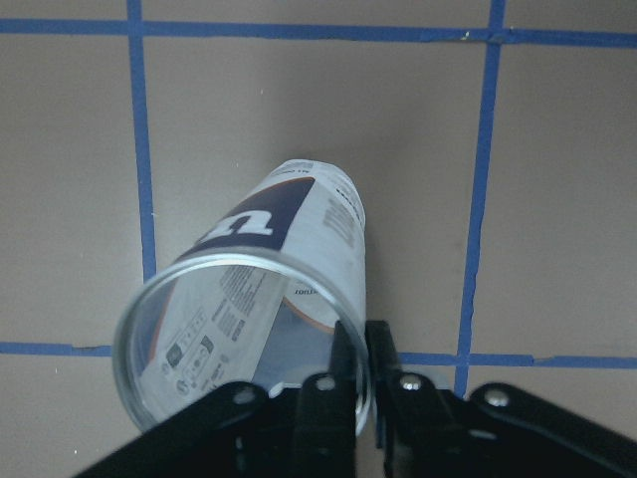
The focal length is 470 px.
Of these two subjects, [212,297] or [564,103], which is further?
[564,103]

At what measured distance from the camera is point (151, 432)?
0.095 meters

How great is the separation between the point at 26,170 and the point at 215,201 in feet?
0.447

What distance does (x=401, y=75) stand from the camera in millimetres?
317

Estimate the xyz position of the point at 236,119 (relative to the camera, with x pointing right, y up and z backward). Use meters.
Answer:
(-0.063, 0.081, -0.323)

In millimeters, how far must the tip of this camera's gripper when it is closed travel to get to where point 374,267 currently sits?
188

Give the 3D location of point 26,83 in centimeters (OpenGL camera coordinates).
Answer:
(-20.7, 10.6, -31.9)

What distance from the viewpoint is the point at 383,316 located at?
353mm

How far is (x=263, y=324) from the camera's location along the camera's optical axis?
8.72 inches

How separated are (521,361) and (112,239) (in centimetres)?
32.2

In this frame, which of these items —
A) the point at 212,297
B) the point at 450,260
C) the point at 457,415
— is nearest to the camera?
the point at 457,415

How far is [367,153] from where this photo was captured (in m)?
0.328

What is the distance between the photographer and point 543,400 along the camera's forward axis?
10.4 cm

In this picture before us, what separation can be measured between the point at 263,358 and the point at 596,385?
0.294 meters

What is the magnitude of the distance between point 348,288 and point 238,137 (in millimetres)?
206

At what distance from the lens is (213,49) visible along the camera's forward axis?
0.314m

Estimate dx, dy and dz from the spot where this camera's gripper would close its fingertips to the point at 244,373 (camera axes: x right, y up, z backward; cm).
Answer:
(-4.6, -1.9, -3.7)

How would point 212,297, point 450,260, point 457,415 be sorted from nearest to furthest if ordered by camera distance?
point 457,415, point 212,297, point 450,260

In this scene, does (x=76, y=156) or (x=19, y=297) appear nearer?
(x=76, y=156)

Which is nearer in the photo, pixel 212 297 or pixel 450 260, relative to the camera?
pixel 212 297

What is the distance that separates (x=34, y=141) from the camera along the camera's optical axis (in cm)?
32.7

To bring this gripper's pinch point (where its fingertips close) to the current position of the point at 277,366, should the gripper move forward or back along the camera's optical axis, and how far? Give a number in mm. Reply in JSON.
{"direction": "forward", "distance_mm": 37}

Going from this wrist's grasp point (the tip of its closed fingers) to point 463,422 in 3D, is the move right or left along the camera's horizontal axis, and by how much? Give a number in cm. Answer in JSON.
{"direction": "right", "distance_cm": 1.8}

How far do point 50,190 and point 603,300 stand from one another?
1.364 ft

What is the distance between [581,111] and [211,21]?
26.0 cm

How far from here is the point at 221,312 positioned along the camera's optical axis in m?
0.205

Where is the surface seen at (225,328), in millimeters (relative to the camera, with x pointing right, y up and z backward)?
(-44, -40, -203)
